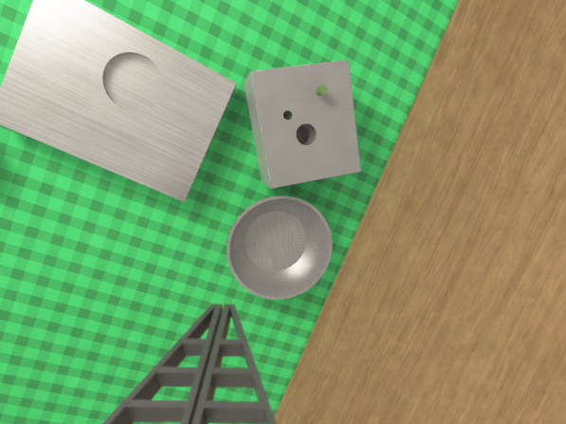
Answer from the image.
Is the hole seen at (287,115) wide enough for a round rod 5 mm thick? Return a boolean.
True
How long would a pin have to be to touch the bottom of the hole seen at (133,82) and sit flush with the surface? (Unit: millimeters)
7
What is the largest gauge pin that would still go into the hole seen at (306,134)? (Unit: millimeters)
17
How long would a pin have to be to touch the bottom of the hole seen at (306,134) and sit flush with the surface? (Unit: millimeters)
24
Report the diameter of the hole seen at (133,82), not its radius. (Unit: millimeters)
43
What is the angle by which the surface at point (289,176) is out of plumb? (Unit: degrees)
90
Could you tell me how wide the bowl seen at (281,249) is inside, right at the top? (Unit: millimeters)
93
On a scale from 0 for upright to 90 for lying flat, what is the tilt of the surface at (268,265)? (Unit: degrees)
89
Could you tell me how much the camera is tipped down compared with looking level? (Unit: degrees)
75
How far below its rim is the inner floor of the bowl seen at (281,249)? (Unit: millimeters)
27
